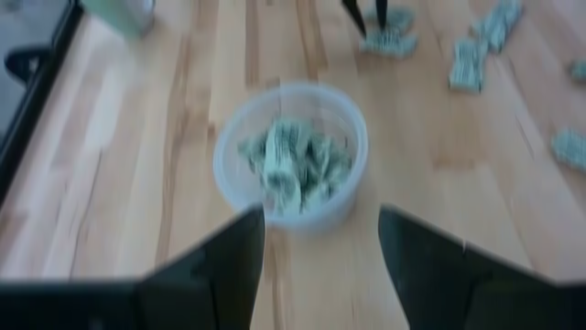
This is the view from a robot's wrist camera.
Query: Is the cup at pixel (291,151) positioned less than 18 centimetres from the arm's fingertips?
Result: yes
